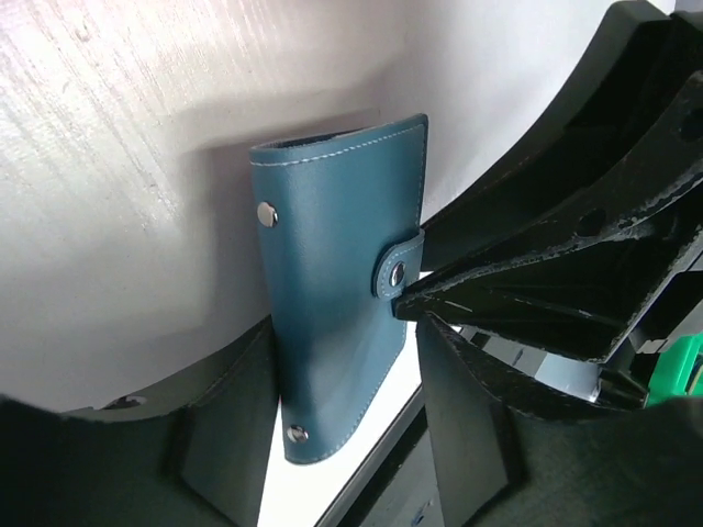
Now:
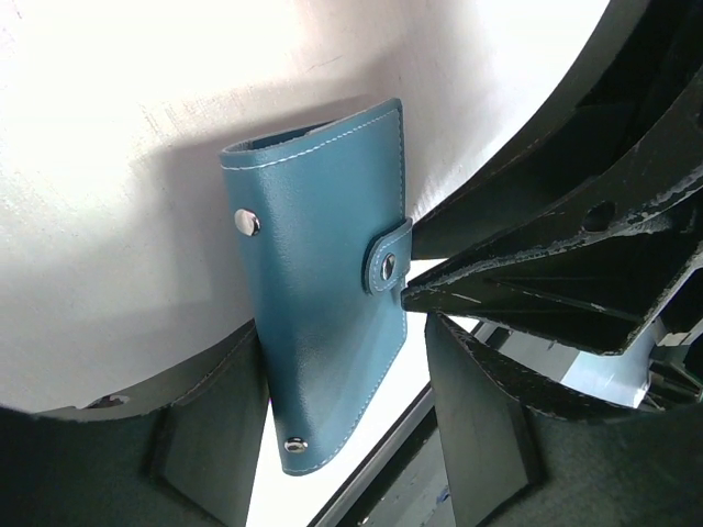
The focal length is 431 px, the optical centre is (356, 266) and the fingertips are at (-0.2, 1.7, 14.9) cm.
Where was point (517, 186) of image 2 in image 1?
[507, 201]
